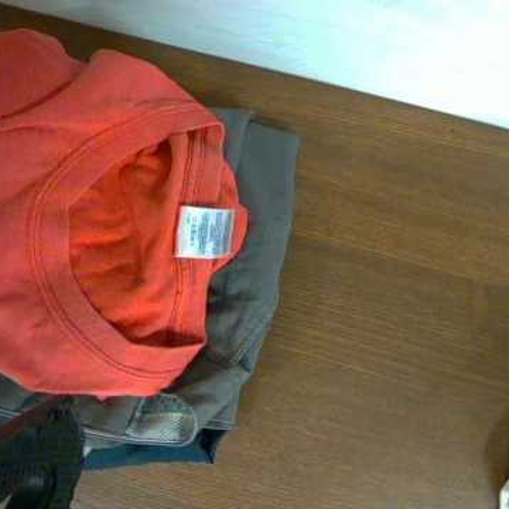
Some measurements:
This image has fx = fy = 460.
* **forward reach from the jaw tips to the red garment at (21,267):** 178 mm
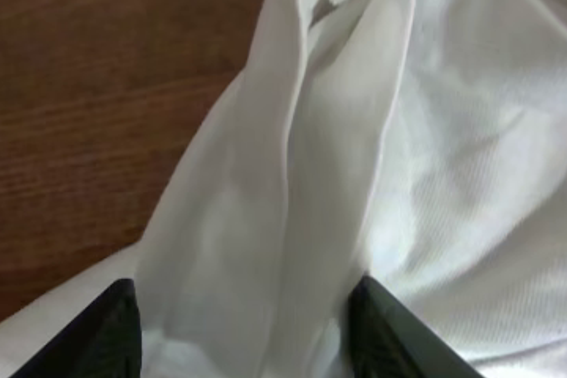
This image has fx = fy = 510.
* **forward reach from the jaw tips to the white T-shirt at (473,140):** 19 mm
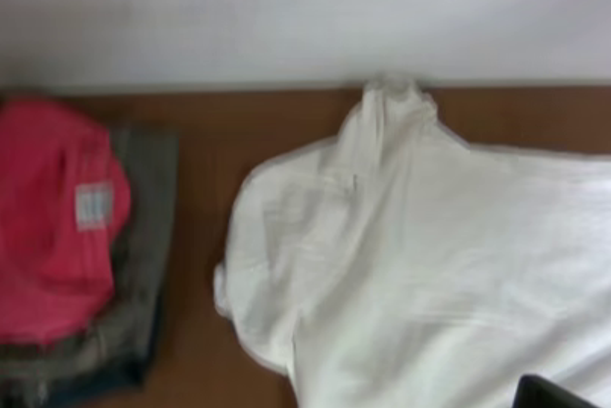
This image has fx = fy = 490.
* **forward reach from the jaw tips to the red garment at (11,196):** 342 mm
